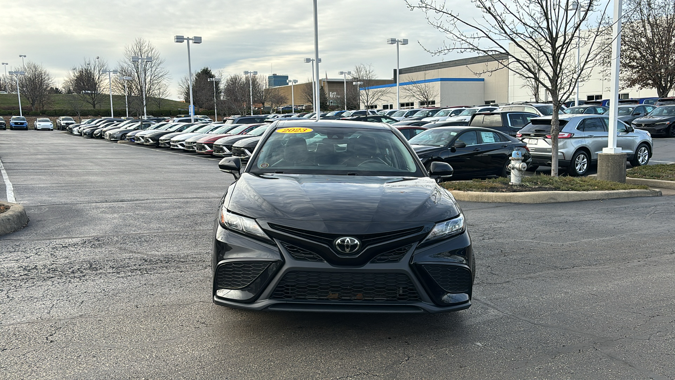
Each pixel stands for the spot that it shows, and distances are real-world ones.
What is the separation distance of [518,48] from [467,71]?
1303cm

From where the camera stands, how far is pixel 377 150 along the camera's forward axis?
17.9 feet

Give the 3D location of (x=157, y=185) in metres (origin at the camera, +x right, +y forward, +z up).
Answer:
(-4.08, 12.80, 0.09)

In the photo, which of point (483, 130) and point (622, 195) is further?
point (483, 130)

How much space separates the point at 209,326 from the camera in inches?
164

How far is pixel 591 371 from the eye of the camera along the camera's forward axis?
3.49m

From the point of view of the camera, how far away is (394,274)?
3.63 metres

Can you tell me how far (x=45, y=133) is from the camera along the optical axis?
2212 inches

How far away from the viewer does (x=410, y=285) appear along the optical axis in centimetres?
368

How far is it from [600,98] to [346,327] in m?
60.7

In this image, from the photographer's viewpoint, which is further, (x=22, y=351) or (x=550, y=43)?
(x=550, y=43)

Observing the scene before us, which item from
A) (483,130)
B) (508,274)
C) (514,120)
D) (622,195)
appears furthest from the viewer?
(514,120)

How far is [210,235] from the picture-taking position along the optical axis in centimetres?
735

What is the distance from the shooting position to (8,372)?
11.2 ft

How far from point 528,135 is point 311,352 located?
41.8 feet

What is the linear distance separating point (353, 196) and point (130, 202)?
7171 mm

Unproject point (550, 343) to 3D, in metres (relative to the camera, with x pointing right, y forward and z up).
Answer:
(1.48, 3.92, -1.07)

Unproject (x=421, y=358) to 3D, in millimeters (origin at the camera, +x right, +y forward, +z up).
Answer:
(541, 3645, -1089)

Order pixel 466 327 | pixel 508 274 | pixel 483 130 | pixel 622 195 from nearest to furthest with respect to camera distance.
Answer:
pixel 466 327 < pixel 508 274 < pixel 622 195 < pixel 483 130

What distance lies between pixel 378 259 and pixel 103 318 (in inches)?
87.6

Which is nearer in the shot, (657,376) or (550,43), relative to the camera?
(657,376)

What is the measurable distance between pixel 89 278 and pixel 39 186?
832cm

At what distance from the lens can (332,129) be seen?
18.8 feet
